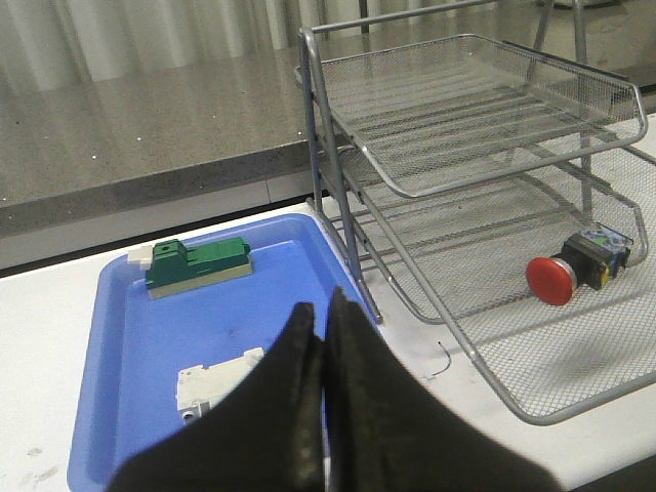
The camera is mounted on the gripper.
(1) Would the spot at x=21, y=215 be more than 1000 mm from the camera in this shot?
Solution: no
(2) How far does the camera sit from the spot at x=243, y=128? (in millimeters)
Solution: The depth is 777 mm.
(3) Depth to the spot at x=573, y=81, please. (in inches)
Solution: About 20.4 in from the camera.
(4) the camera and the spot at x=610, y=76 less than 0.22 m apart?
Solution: no
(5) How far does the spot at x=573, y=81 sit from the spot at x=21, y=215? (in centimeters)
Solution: The distance is about 66.3 cm.
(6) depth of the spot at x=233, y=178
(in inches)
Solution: Around 27.5 in.
